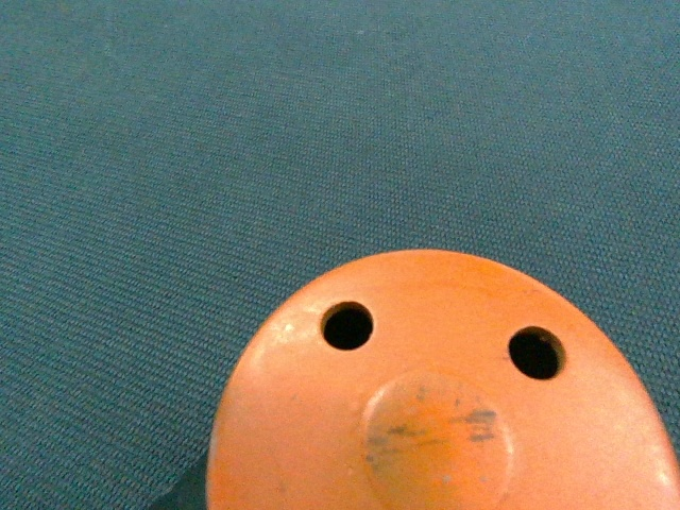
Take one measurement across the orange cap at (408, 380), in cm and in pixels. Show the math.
Physical span ≈ 6.5 cm
Edges: (230, 380), (639, 380)
Span in the image = 639 − 230 = 409 px
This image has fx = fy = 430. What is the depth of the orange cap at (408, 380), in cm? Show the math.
Depth = focal length × physical span / span in the image = 430 × 6.5 / 409 = 6.8 cm
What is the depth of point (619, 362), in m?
0.068
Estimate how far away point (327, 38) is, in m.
0.235
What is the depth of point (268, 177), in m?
0.179
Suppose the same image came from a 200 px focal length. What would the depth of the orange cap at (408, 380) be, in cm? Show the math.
Depth = focal length × physical span / span in the image = 200 × 6.5 / 409 = 3.2 cm
